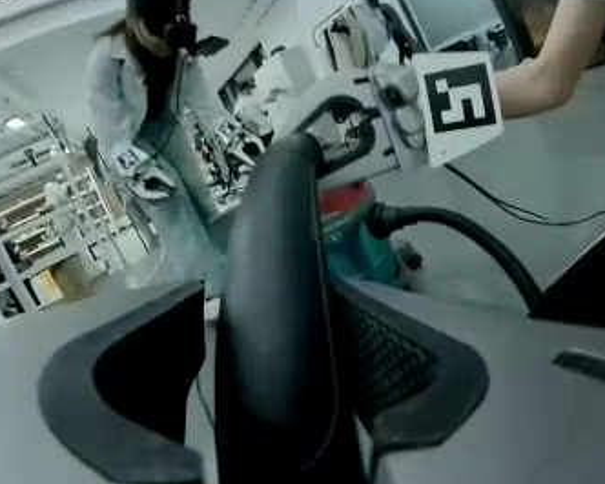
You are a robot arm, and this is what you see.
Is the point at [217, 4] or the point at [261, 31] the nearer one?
the point at [217, 4]

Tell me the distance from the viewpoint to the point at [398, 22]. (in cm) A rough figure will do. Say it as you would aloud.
one hundred ninety-five centimetres

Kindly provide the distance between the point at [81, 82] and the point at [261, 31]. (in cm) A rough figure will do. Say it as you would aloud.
two hundred eighty-eight centimetres

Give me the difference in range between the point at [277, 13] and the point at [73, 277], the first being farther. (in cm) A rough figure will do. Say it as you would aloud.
ninety-one centimetres

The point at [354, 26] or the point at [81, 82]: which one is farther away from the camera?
the point at [81, 82]

